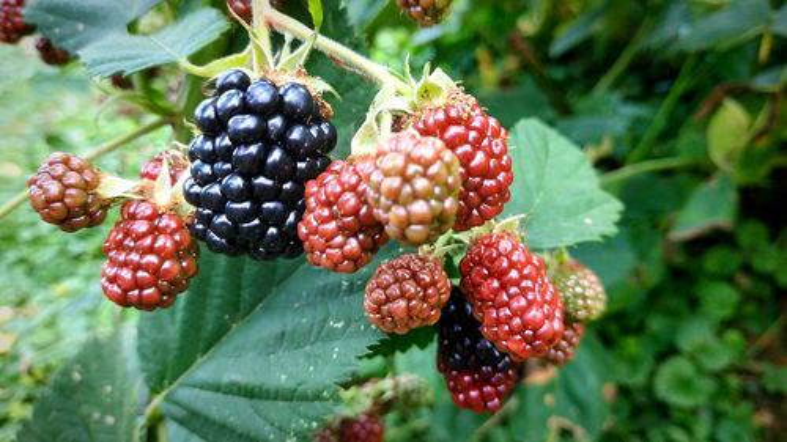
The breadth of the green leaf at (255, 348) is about 40 mm.
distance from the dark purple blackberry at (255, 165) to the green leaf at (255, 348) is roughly 50 mm
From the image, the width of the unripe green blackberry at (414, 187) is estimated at 14 mm.
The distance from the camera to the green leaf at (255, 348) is 192 mm.
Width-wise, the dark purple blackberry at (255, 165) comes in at 18 mm.
